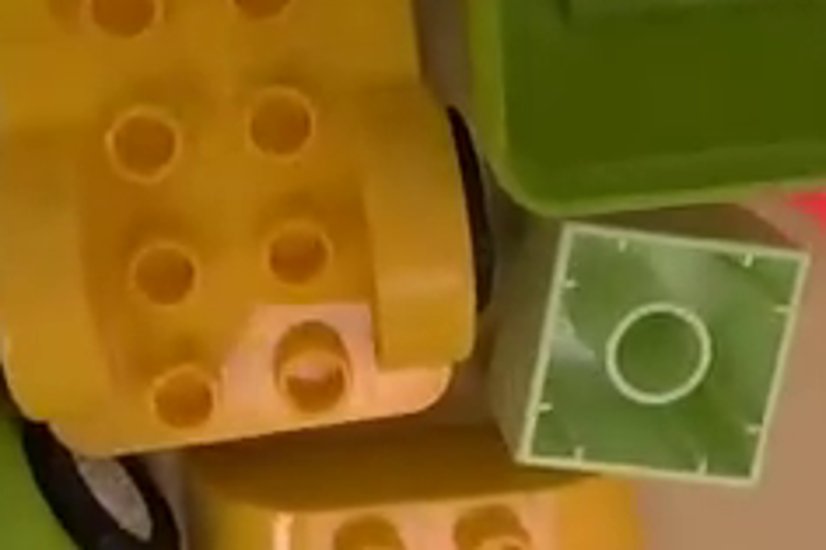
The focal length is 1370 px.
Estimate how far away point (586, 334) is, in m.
0.175
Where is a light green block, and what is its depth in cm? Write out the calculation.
Position in the image: (645, 341)
Endpoints: (502, 336), (783, 370)
Apparent span = √((783 − 502)² + (370 − 336)²) = 283 px
True span ≈ 3.6 cm
Distance from the camera = focal length × true span / apparent span = 1370 × 3.6 / 283 = 17.4 cm
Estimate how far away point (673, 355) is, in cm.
17.6
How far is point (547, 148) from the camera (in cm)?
15.0
